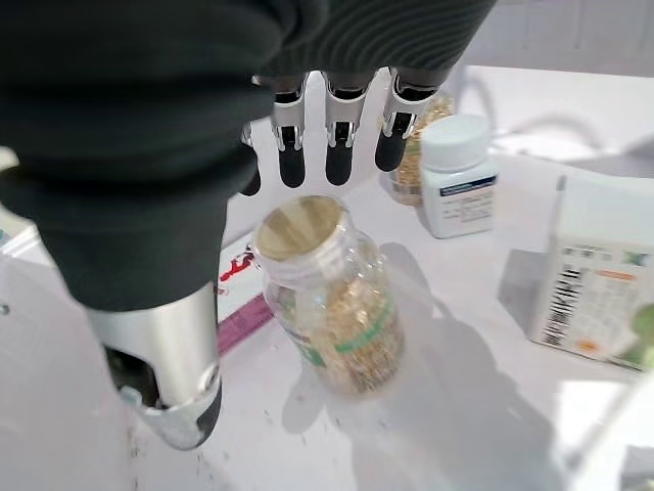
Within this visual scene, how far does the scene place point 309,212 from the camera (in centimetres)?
12.5

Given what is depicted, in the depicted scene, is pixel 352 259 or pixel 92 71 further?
pixel 352 259

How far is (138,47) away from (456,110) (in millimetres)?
277

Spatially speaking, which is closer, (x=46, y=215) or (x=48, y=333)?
(x=46, y=215)

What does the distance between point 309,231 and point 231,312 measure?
101 mm

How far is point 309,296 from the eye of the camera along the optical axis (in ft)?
0.40

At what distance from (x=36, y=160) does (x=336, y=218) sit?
8.5cm

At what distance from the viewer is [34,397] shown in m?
0.14

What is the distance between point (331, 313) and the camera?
4.94 inches

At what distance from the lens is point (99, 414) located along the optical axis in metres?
0.17

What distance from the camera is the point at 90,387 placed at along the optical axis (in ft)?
0.59

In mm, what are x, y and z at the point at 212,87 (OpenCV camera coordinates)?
(-17, -26, 50)

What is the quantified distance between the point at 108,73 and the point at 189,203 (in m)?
0.02

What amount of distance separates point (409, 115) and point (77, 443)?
0.694 ft

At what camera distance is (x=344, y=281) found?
0.405ft

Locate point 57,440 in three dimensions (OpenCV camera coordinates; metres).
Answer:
(-0.119, 0.086, 0.142)

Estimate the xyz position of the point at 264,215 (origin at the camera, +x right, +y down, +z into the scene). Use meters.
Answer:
(-0.046, -0.027, 0.255)

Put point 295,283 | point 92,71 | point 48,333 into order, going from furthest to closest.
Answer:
point 48,333, point 295,283, point 92,71

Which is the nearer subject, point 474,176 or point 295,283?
point 295,283

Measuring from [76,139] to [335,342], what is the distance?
110mm

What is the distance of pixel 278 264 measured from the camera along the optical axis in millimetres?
112

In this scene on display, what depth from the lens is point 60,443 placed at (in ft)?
0.47

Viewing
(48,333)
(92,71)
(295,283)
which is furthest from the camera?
(48,333)
